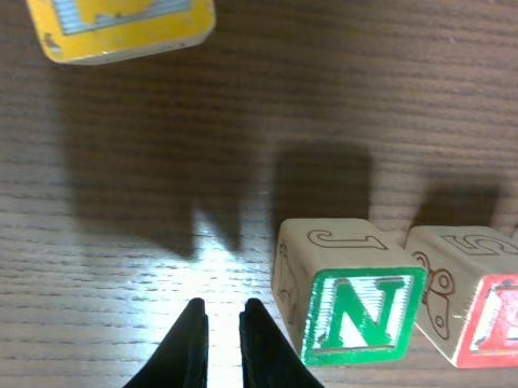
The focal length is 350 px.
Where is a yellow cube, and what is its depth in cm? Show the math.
Position in the image: (93, 31)
Edges: (37, 32), (209, 32)
Span in pixels = 209 - 37 = 172 px
Real span ~ 2.9 cm
Depth = focal length * real span / span in pixels = 350 * 2.9 / 172 = 5.9 cm
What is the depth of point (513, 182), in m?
0.12
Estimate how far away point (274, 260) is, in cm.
11.4
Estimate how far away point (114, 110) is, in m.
0.09
